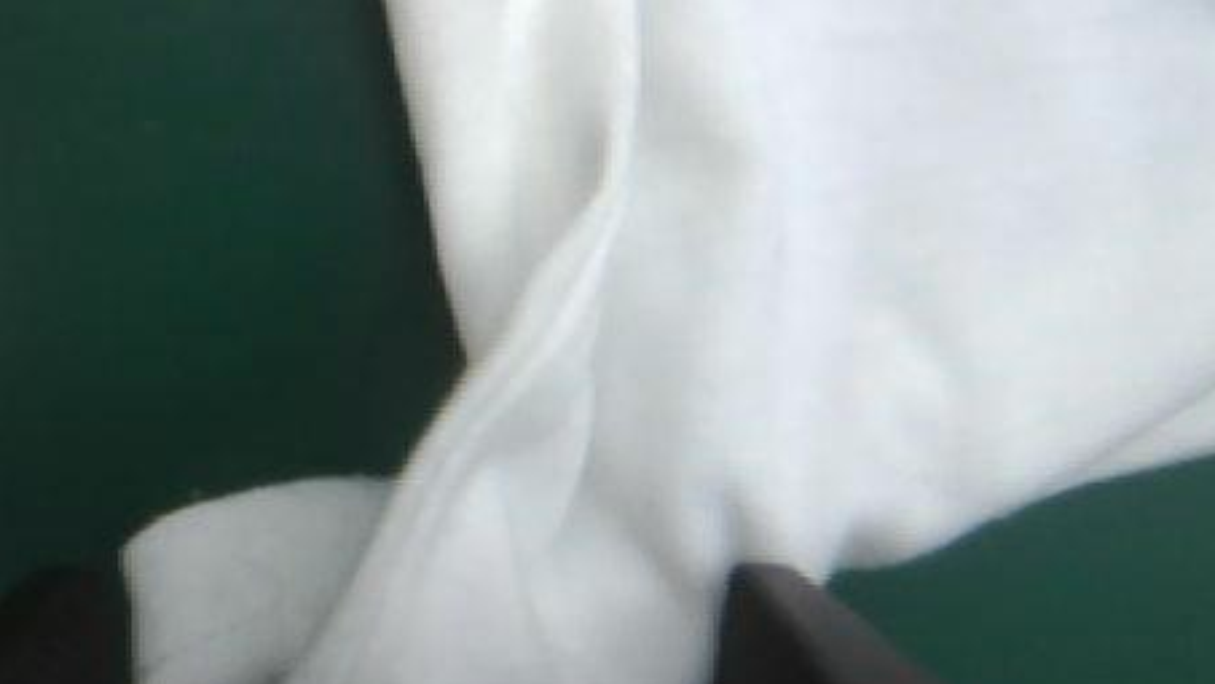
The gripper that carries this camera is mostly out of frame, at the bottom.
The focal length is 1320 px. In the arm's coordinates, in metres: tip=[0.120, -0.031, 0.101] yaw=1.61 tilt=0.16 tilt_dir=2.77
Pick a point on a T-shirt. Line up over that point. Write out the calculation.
T-shirt: at (449, 650)
Where the gripper would land: (430, 660)
Error right in the image ≈ 0.001 m
Error up in the image ≈ 0.003 m
Image right, in the arm's axes = (cos(yaw), sin(yaw)) = (cos(1.61), sin(1.61)) = (-0.039, 0.999)
Image up, in the arm's axes = (-sin(yaw), cos(yaw)) = (-0.999, -0.039)
Move = error right × image right + error up × image up = 0.001 × (-0.039, 0.999) + 0.003 × (-0.999, -0.039) = (-0.003, 0.001) m
New position = tip + move = (0.120, -0.031) + (-0.003, 0.001) = (0.117, -0.030) m
Distance to move = √((-0.003)² + 0.001²) = 0.003 m
Lined up to begin with (within 0.02 m)? 0.003 < 0.02, so yes
